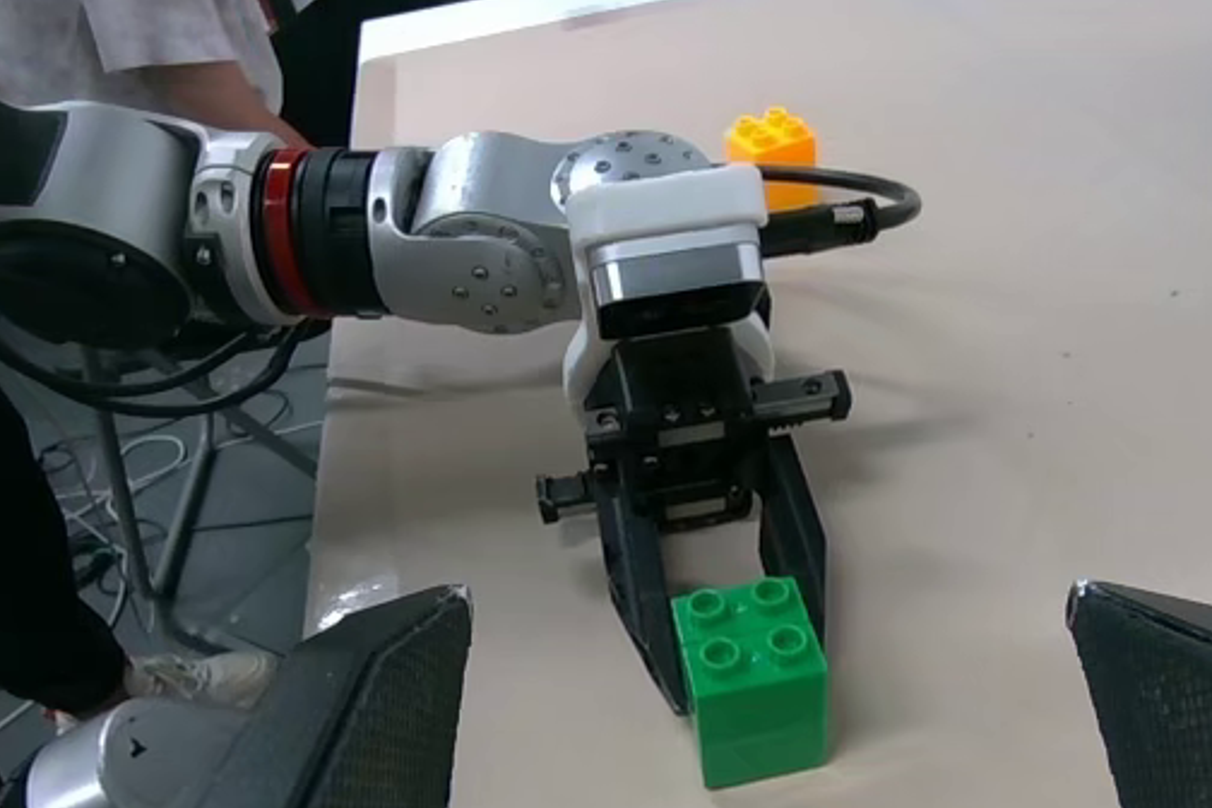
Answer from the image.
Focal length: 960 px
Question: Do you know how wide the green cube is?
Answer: roughly 1.2 inches

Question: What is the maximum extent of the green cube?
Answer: roughly 1.8 inches

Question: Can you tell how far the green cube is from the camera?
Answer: roughly 8.6 inches

